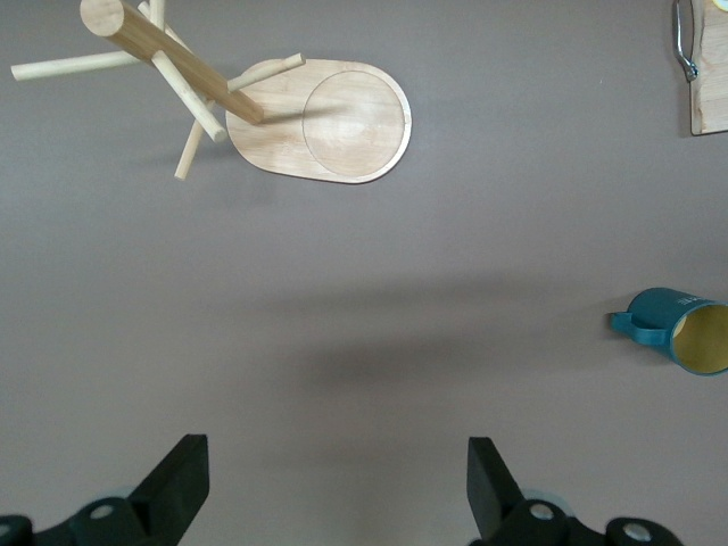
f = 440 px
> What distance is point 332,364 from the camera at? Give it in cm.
Roughly 57.4 cm.
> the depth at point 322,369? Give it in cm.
It's about 57.6 cm away.
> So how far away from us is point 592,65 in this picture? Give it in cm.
About 50.0 cm from the camera.
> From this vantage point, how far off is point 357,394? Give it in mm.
Looks like 580 mm.
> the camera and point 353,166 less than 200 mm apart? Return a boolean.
false
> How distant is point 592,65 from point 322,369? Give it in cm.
Estimated: 48.6 cm.
